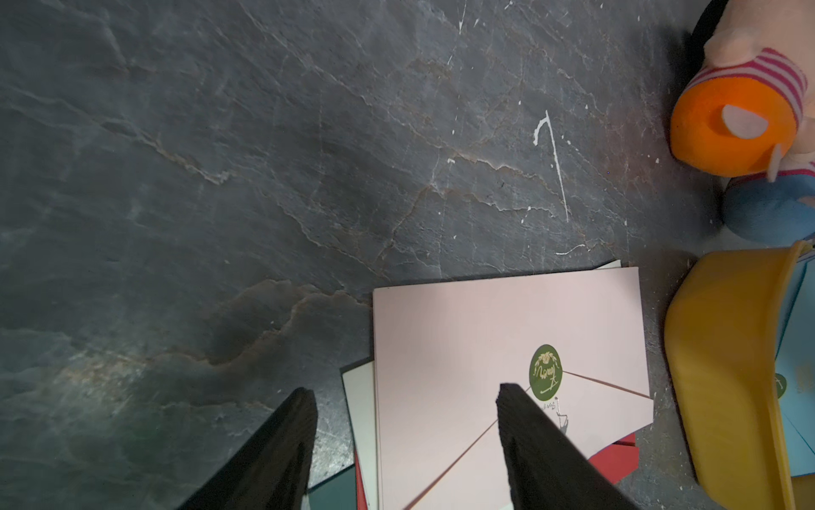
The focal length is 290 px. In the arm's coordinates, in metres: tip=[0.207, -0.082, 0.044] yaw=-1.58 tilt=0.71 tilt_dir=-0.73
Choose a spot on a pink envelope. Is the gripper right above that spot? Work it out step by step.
Pink envelope: at (485, 336)
Going straight down, the gripper lands at: (366, 369)
Gap right in the picture ~ 0.069 m
Gap up in the picture ~ 0.005 m
Picture right, in the arm's axes = (cos(yaw), sin(yaw)) = (cos(-1.58), sin(-1.58)) = (-0.009, -1.000)
Picture up, in the arm's axes = (-sin(yaw), cos(yaw)) = (1.000, -0.009)
Move = gap right * picture right + gap up * picture up = 0.069 * (-0.009, -1.000) + 0.005 * (1.000, -0.009) = (0.004, -0.069) m
New position = tip + move = (0.207, -0.082) + (0.004, -0.069) = (0.211, -0.151) m
Distance to move = sqrt(0.004**2 + (-0.069)**2) = 0.069 m
Lined up (within 0.02 m)? 0.069 >= 0.02, so no
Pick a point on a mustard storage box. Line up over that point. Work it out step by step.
Mustard storage box: at (723, 361)
Going straight down, the gripper lands at: (366, 369)
Gap right in the picture ~ 0.267 m
Gap up in the picture ~ -0.029 m (measured parallel to the ground, though from here the point appears above the landing spot)
Picture right, in the arm's axes = (cos(yaw), sin(yaw)) = (cos(-1.58), sin(-1.58)) = (-0.009, -1.000)
Picture up, in the arm's axes = (-sin(yaw), cos(yaw)) = (1.000, -0.009)
Move = gap right * picture right + gap up * picture up = 0.267 * (-0.009, -1.000) + (-0.029) * (1.000, -0.009) = (-0.031, -0.267) m
New position = tip + move = (0.207, -0.082) + (-0.031, -0.267) = (0.176, -0.349) m
Distance to move = sqrt((-0.031)**2 + (-0.267)**2) = 0.269 m
Lined up before the move (within 0.02 m)? 0.269 >= 0.02, so no
